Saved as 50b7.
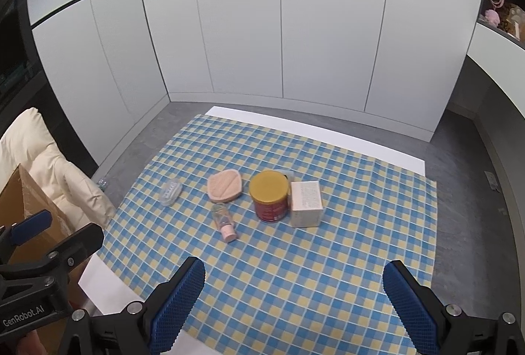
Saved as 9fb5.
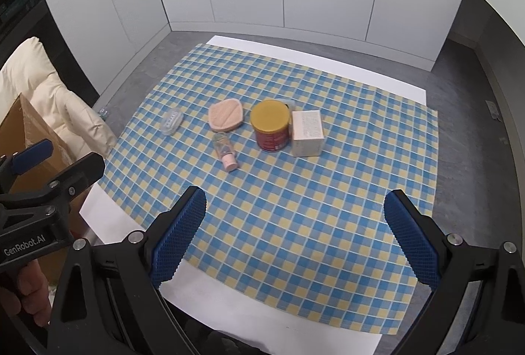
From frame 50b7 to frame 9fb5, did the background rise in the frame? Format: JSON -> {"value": "yes"}
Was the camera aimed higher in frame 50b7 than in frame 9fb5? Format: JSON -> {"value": "yes"}
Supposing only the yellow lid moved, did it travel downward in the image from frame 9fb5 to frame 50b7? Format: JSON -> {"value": "yes"}
